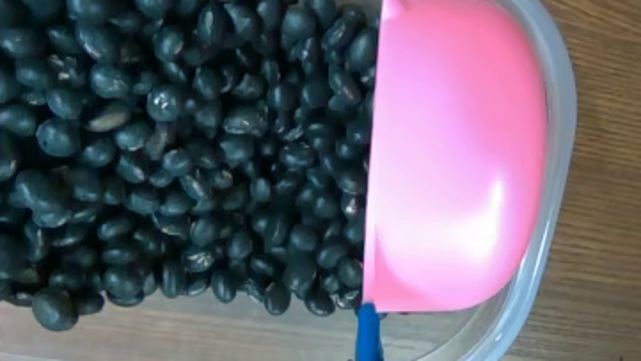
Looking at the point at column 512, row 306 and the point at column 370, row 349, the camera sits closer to the point at column 370, row 349.
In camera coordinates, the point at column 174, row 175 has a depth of 14.9 centimetres.
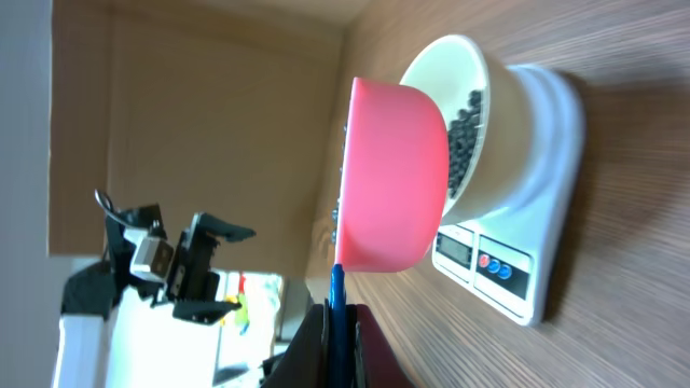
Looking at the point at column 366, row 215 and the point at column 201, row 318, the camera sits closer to the point at column 366, row 215.
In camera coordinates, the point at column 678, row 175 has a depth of 21.1 centimetres.
